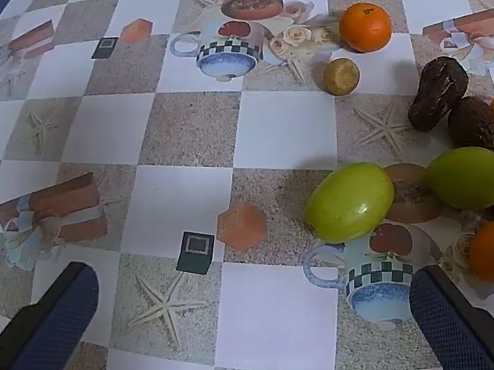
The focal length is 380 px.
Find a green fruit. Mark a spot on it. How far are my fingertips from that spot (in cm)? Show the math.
Where the fingertips would meet: at (250, 253), depth ≈ 13.1 cm
Green fruit: at (354, 198), depth ≈ 18.9 cm
Ahead = object depth − fingertip depth = 18.9 − 13.1 = 5.8 cm
Right of the fingertips ≈ 5.4 cm
Down from the fingertips ≈ -1.2 cm
Total distance = √(ahead² + right² + down²) = √(5.8² + 5.4² + (-1.2)²) = 8.0 cm
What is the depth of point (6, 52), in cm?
33.0
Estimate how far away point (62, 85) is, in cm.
29.5
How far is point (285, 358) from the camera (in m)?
0.185
